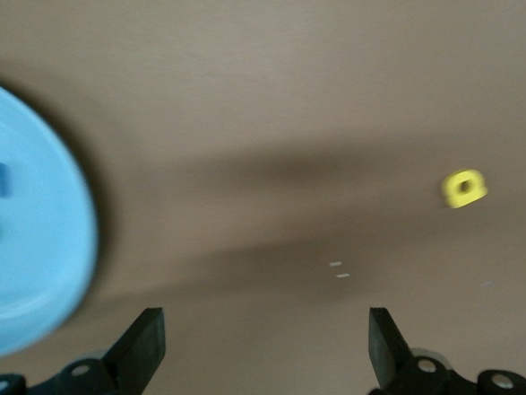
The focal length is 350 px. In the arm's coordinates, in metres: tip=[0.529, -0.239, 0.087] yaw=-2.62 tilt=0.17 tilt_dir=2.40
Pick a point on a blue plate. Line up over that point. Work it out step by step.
Blue plate: pixel (48, 226)
Spot straight below the gripper: (268, 235)
Error right in the image ≈ -0.151 m
Error up in the image ≈ 0.016 m
Image right, in the arm's axes = (cos(yaw), sin(yaw)) = (cos(-2.62), sin(-2.62)) = (-0.867, -0.498)
Image up, in the arm's axes = (-sin(yaw), cos(yaw)) = (0.498, -0.867)
Move = error right × image right + error up × image up = -0.151 × (-0.867, -0.498) + 0.016 × (0.498, -0.867) = (0.139, 0.061) m
Target = tip + move = (0.529, -0.239) + (0.139, 0.061) = (0.668, -0.178) m
Length of the move = √(0.139² + 0.061²) = 0.152 m
Lined up before moving (within 0.02 m)? 0.152 ≥ 0.02, so no
